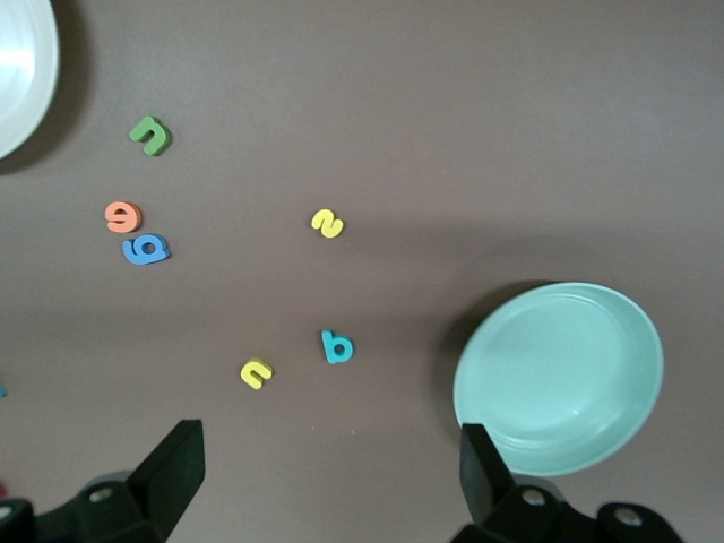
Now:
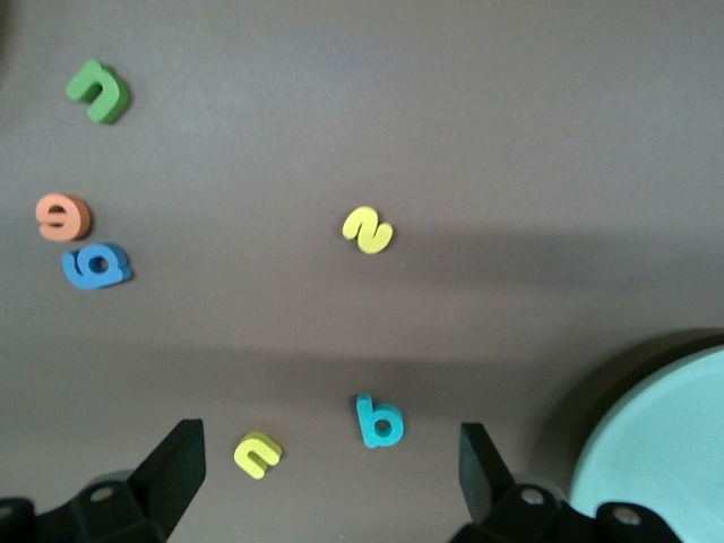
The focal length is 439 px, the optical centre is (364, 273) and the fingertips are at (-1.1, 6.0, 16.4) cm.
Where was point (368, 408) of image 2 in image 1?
[329, 337]
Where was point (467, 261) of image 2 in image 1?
[390, 241]
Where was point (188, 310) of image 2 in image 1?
[208, 277]
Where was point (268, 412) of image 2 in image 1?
[262, 344]
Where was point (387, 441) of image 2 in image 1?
[342, 358]
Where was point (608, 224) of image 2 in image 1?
[476, 216]
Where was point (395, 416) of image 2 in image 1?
[346, 341]
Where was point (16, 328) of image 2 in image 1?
[87, 292]
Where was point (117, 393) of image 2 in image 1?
[158, 335]
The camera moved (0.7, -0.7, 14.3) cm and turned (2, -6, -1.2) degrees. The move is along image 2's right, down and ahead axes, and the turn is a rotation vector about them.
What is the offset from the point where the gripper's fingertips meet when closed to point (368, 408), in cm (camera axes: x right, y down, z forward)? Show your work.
Same point in image 1: (329, 337)
Lens distortion: small
Corrected for the turn = (329, 337) rotated by (-2, 6, 1.2) degrees = (373, 352)
Shift in y = 352 - 408 = -56 px
Pixels from centre = 352 - 273 = 79 px
Depth = (focal length * move down - pixels from centre * move ahead) / shift = (439 * (-0.7) - 79 * 14.3) / (-56) = (-307.3 - 1129.7) / (-56) = -1437 / (-56) = 25.7 cm
Right of the camera = (x - centre x) * depth / focal length = (368 - 364) * 25.7 / 439 = 0.2 cm
Down from the camera = (y - centre y) * depth / focal length = (408 - 273) * 25.7 / 439 = 7.9 cm
Offset = (right, down, depth) - fingertips = (0.2, 7.9, 25.7) - (-1.1, 6.0, 16.4) = (1.3, 1.9, 9.3) cm
If I closed now, would that point be between the fingertips? no
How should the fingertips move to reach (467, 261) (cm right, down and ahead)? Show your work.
Same point in image 1: (390, 241)
Lens distortion: small
Corrected for the turn = (390, 241) rotated by (-2, 6, 1.2) degrees = (437, 257)
Shift in x = 437 - 467 = -30 px
Pixels from centre = 437 - 364 = 73 px
Depth = (focal length * move right - pixels from centre * move ahead) / shift = (439 * 0.7 - 73 * 14.3) / (-30) = (307.3 - 1043.9) / (-30) = -736.6 / (-30) = 24.6 cm
Right of the camera = (x - centre x) * depth / focal length = (467 - 364) * 24.6 / 439 = 5.8 cm
Down from the camera = (y - centre y) * depth / focal length = (261 - 273) * 24.6 / 439 = -0.7 cm
Offset = (right, down, depth) - fingertips = (5.8, -0.7, 24.6) - (-1.1, 6.0, 16.4) = (6.9, -6.7, 8.2) cm
If I closed now, would that point be between the fingertips? no
